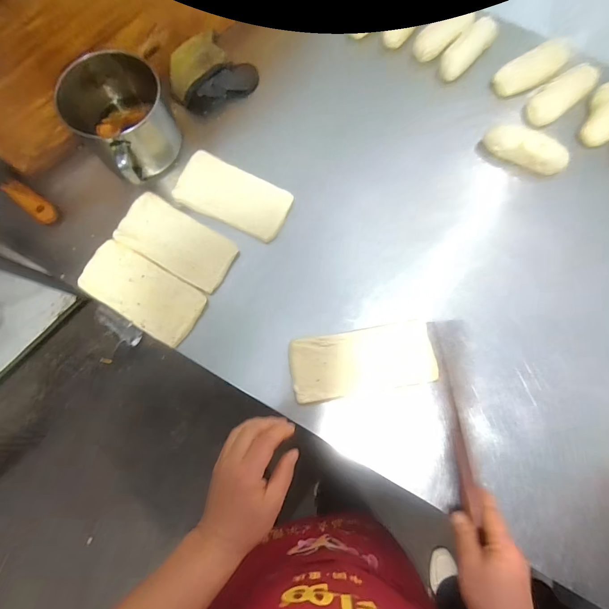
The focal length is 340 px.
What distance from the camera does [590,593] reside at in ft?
1.411

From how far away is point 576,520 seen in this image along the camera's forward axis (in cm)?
45.3

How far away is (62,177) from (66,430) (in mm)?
1031

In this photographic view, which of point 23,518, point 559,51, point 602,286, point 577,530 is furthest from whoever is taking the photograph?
point 23,518

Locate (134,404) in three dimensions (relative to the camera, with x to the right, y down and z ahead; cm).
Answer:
(-62.5, 36.7, 126.5)

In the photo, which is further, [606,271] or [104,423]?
[104,423]

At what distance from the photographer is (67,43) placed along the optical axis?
455 millimetres

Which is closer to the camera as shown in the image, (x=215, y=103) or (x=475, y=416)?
(x=475, y=416)

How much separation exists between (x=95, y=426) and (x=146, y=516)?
1.196 ft

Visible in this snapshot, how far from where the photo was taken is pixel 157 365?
1.279 meters

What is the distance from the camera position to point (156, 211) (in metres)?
0.528

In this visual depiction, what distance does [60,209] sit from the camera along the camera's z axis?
58.8 centimetres

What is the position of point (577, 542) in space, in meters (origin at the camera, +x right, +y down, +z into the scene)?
(0.355, 0.309, 0.447)

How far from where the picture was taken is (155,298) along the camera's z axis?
1.666 feet

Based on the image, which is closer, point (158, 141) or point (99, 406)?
point (158, 141)

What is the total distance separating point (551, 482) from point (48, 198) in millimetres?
866

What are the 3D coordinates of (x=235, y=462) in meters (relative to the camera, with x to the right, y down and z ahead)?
(-0.072, 0.165, 0.359)

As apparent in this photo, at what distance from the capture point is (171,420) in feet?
4.172

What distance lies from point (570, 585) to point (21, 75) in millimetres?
953

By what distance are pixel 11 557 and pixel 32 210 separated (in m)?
1.322

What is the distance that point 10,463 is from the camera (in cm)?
124.3

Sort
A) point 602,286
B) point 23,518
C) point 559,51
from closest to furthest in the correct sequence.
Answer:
point 602,286 < point 559,51 < point 23,518

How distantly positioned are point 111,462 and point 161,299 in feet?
3.402
